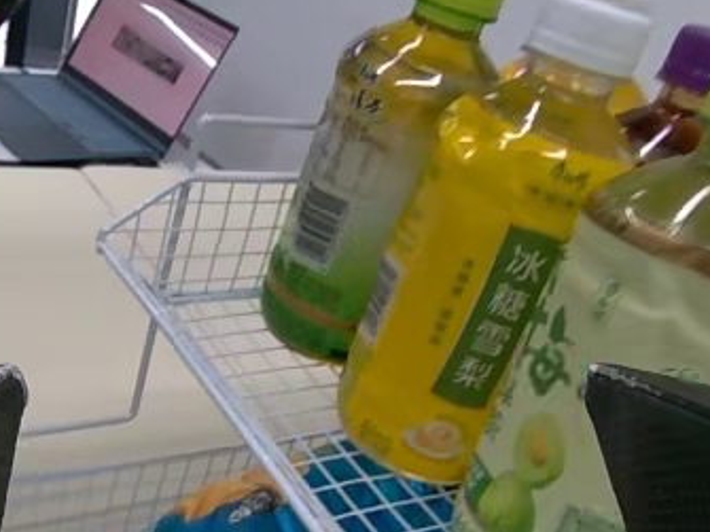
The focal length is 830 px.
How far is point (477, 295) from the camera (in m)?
0.232
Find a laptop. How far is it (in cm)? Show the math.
Pixel: (145, 58)
Endpoints: (3, 143), (219, 17)
Size in the image = √((219 - 3)² + (143 - 17)²) = 250 px
Real size ≈ 35.7 cm
Distance from the camera = focal length × real size / size in the image = 830 × 35.7 / 250 = 118.5 cm
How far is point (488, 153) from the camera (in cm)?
22.3
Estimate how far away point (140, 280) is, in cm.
31.5
